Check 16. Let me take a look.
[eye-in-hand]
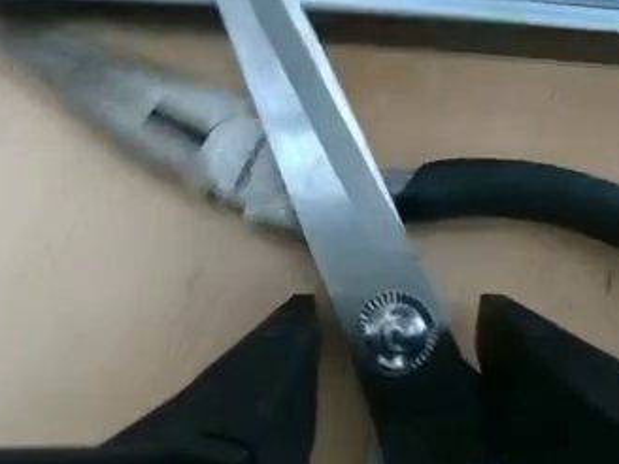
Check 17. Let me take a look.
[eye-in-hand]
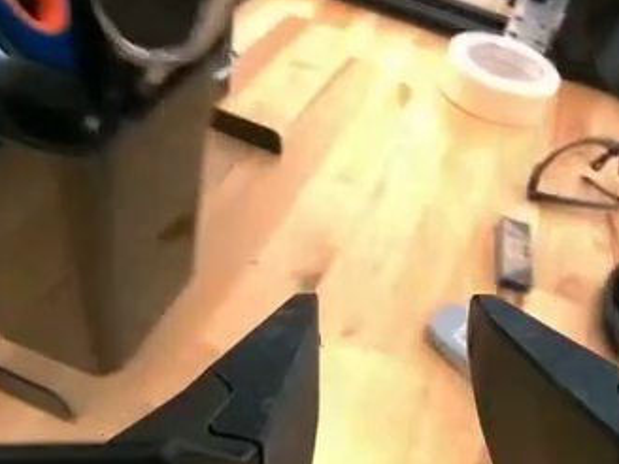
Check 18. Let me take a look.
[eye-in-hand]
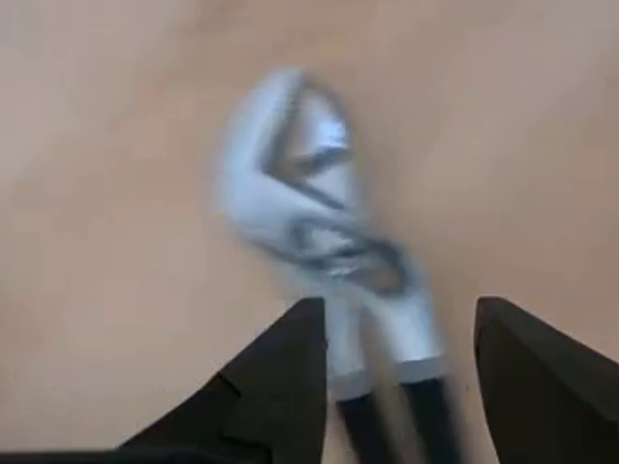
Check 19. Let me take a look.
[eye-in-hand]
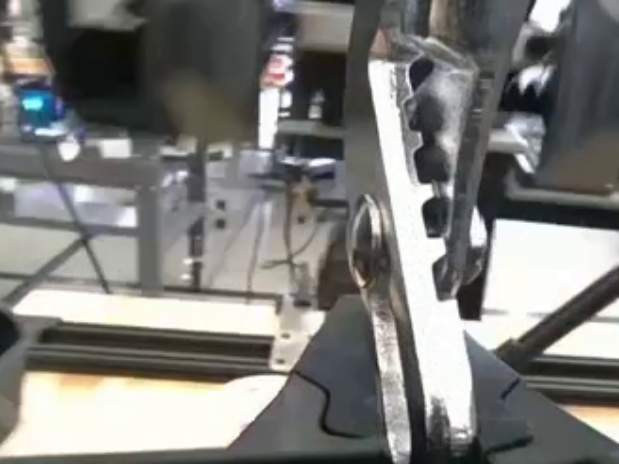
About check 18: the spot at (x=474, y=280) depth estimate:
0.18 meters
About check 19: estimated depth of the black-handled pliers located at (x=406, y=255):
0.07 meters
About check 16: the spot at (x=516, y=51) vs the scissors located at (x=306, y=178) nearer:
the scissors located at (x=306, y=178)
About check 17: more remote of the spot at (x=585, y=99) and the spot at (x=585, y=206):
the spot at (x=585, y=99)
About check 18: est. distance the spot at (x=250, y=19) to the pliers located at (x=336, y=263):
0.08 meters
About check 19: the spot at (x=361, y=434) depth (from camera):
0.06 meters
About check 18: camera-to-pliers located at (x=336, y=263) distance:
0.17 meters
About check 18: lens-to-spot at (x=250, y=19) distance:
0.18 meters
